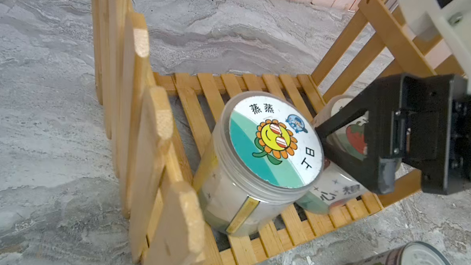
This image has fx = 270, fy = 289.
To grasp the sunflower-sticker lid, the gripper must open about 7.4 cm.
The span of the sunflower jar at pixel (260,168) from edge to edge is 7.4 cm.
The true length of the sunflower jar at pixel (260,168), not its pixel size, is 11.1 cm.
